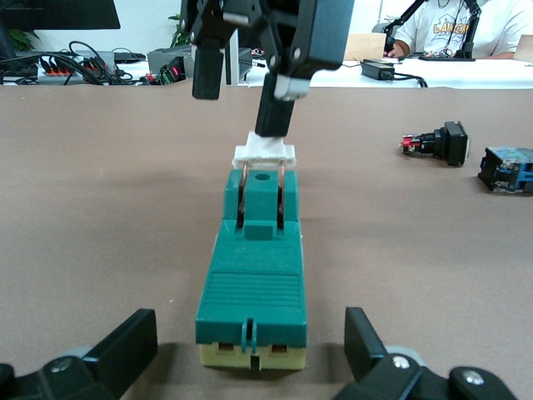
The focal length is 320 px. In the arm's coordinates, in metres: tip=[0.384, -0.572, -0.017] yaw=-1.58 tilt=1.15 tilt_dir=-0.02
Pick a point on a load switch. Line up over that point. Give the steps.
Load switch: pixel (251, 284)
Where the gripper would land: (248, 325)
Offset right in the picture ≈ 0.003 m
Offset up in the picture ≈ -0.012 m, ignoring height (the point only appears above the landing spot because of the viewpoint)
Picture right, in the arm's axes = (cos(yaw), sin(yaw)) = (cos(-1.58), sin(-1.58)) = (-0.009, -1.000)
Picture up, in the arm's axes = (-sin(yaw), cos(yaw)) = (1.000, -0.009)
Move = offset right × picture right + offset up × picture up = 0.003 × (-0.009, -1.000) + (-0.012) × (1.000, -0.009) = (-0.012, -0.003) m
Goal = tip + move = (0.384, -0.572) + (-0.012, -0.003) = (0.372, -0.575) m
Distance to move = √((-0.012)² + (-0.003)²) = 0.012 m
Lined up already (within 0.02 m)? 0.012 < 0.02, so yes
